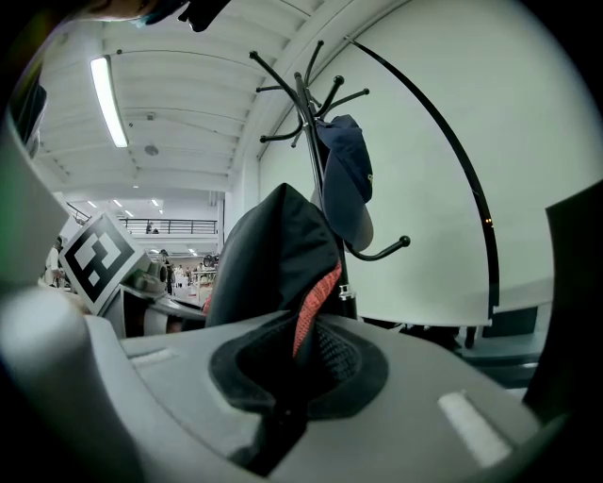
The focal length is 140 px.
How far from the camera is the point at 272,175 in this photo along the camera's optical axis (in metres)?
1.426

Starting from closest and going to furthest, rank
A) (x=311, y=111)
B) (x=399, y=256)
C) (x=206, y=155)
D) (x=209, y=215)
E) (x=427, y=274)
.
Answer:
(x=311, y=111), (x=427, y=274), (x=399, y=256), (x=206, y=155), (x=209, y=215)

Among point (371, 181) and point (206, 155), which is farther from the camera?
point (206, 155)

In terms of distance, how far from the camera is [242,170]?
1770mm

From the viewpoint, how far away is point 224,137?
170.6cm

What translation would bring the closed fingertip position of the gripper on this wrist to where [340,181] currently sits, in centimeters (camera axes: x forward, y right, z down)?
(8.0, 6.0, -13.5)

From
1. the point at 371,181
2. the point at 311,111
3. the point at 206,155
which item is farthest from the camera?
the point at 206,155

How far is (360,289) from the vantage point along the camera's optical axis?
59.8 centimetres

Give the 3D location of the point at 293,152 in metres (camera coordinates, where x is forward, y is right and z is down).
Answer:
(1.087, -0.078, -0.743)

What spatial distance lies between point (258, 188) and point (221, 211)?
619.5cm

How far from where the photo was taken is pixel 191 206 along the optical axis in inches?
241.35

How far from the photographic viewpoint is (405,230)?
17.73 inches

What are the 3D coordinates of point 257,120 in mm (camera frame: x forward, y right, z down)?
(1330, -527, -1404)

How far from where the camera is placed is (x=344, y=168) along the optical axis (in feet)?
0.610

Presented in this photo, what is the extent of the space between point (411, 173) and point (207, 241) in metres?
8.151

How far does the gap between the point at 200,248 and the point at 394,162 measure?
817.6 centimetres

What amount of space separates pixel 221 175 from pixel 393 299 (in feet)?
10.815

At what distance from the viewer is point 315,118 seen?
0.899ft

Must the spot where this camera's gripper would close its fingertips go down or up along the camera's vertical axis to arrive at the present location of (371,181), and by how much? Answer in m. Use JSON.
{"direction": "up", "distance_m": 0.143}

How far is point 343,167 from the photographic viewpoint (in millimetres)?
186

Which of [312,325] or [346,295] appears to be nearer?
[312,325]

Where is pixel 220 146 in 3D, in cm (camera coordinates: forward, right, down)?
(184.8, -132.6, -150.2)

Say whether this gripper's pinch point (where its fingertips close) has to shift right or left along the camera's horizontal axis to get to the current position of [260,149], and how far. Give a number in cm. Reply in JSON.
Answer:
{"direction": "left", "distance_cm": 58.3}

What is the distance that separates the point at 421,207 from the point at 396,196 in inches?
4.15

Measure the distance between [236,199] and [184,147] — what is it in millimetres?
1226

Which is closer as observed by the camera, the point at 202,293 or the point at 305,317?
the point at 305,317

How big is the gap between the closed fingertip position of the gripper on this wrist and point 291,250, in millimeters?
46
